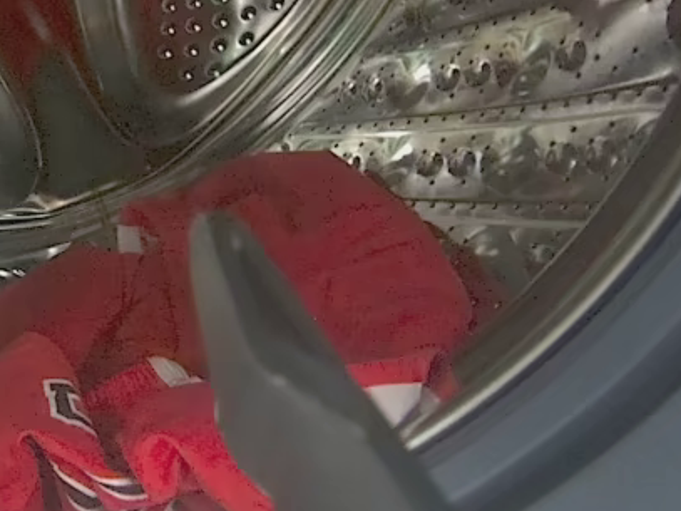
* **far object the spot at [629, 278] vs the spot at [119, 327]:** the spot at [119, 327]
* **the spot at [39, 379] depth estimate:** 27.3 centimeters
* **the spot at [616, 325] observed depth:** 24.9 centimeters
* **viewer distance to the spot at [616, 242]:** 25.9 centimeters
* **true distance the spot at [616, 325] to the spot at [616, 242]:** 2.4 centimeters
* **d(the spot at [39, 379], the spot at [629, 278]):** 17.8 centimeters
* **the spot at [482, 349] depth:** 28.0 centimeters
